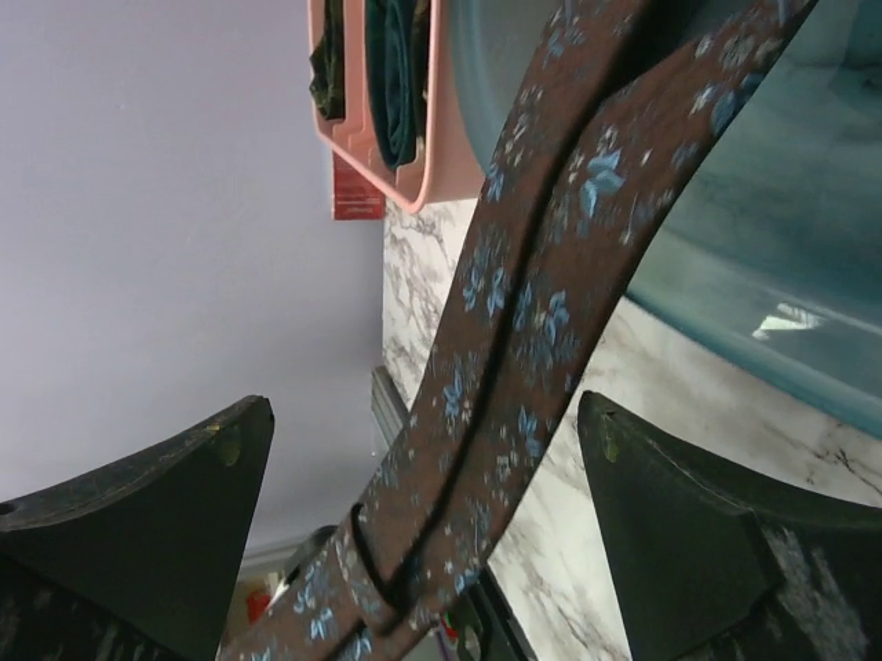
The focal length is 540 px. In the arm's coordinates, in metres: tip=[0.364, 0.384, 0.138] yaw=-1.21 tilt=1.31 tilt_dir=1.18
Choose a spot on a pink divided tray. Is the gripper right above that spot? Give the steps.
Pink divided tray: at (445, 172)
Going straight down, the gripper lands at: (744, 367)
Gap right in the picture ≈ -0.080 m
Gap up in the picture ≈ 0.074 m
Picture right, in the arm's axes = (cos(yaw), sin(yaw)) = (cos(-1.21), sin(-1.21)) = (0.353, -0.936)
Picture up, in the arm's axes = (-sin(yaw), cos(yaw)) = (0.936, 0.353)
Move = gap right * picture right + gap up * picture up = -0.080 * (0.353, -0.936) + 0.074 * (0.936, 0.353) = (0.041, 0.101) m
New position = tip + move = (0.364, 0.384) + (0.041, 0.101) = (0.405, 0.485) m
Length of the move = sqrt(0.041^2 + 0.101^2) = 0.109 m
Lined up (within 0.02 m)? 0.109 >= 0.02, so no
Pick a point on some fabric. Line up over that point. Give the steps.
Fabric: at (396, 24)
Going straight down, the gripper lands at: (744, 367)
Gap right in the picture ≈ -0.140 m
Gap up in the picture ≈ 0.153 m
Picture right, in the arm's axes = (cos(yaw), sin(yaw)) = (cos(-1.21), sin(-1.21)) = (0.353, -0.936)
Picture up, in the arm's axes = (-sin(yaw), cos(yaw)) = (0.936, 0.353)
Move = gap right * picture right + gap up * picture up = -0.140 * (0.353, -0.936) + 0.153 * (0.936, 0.353) = (0.094, 0.185) m
New position = tip + move = (0.364, 0.384) + (0.094, 0.185) = (0.458, 0.569) m
Length of the move = sqrt(0.094^2 + 0.185^2) = 0.208 m
Lined up to begin with (within 0.02 m)? 0.208 >= 0.02, so no
